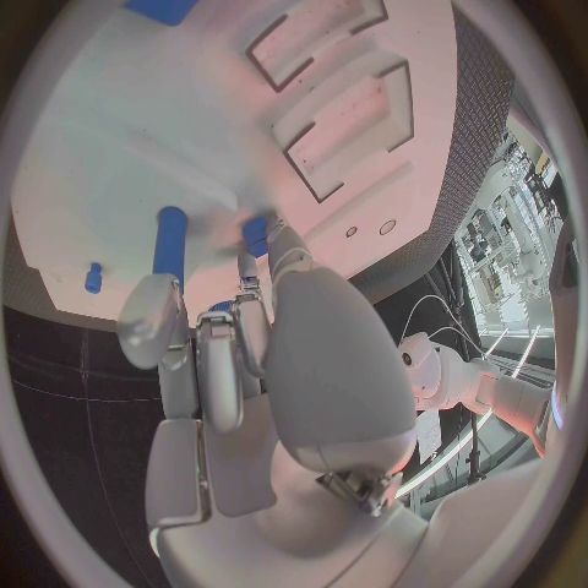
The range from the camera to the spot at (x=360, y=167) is 8.0 centimetres.
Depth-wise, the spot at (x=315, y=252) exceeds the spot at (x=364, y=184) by 5.3 centimetres.
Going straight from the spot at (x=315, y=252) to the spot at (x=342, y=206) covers 4.8 centimetres.
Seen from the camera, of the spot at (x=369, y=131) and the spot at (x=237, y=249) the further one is the spot at (x=237, y=249).
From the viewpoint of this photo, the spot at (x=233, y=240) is 12.8 centimetres away.
